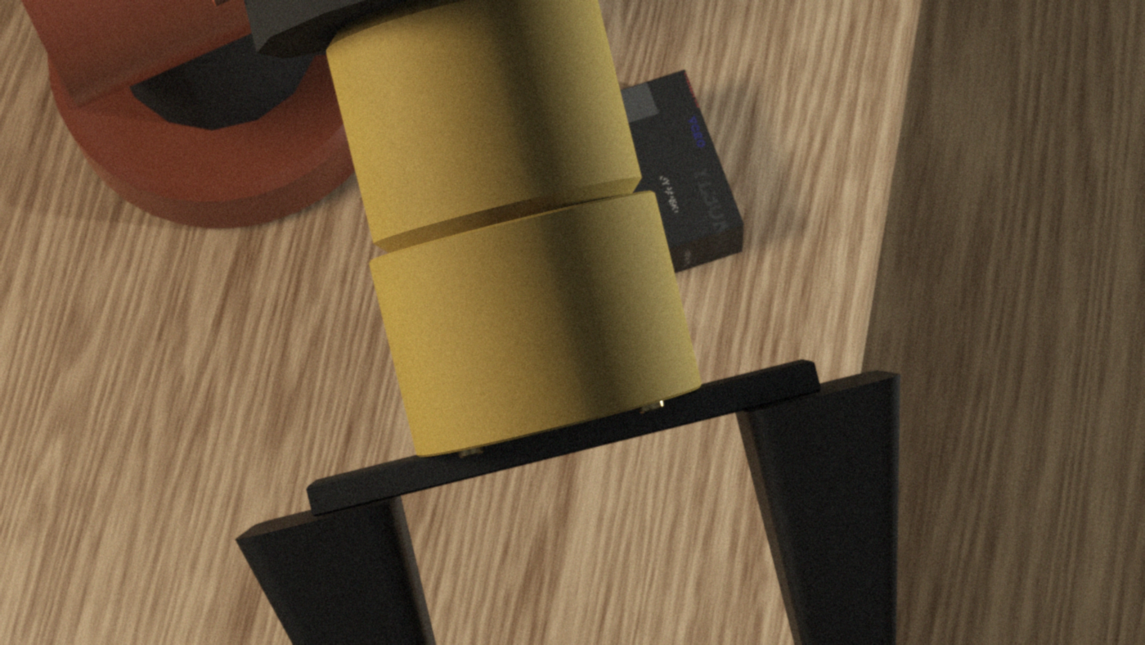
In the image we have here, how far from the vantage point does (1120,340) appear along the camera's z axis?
172.8 cm

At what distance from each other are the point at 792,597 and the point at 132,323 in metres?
0.513

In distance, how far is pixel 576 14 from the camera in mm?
439

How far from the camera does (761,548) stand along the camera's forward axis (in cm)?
86.9

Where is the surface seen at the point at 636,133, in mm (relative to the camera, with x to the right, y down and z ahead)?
(24, -71, 894)

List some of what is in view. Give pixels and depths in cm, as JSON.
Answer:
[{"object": "box", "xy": [682, 171], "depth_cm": 88.8}]

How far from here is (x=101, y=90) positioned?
0.809 metres

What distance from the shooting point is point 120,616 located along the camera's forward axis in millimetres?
872

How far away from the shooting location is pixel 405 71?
1.414 feet

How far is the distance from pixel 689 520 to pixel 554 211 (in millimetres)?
457

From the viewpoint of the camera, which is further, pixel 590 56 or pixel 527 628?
pixel 527 628

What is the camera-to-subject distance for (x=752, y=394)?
0.447 metres

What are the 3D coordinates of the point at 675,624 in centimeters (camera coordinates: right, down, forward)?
(3.7, 10.8, 86.1)

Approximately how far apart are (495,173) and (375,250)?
0.491 meters

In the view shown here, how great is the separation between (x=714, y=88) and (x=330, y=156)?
0.153 meters

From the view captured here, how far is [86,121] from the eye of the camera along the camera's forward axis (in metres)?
0.900

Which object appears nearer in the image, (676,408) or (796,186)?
(676,408)
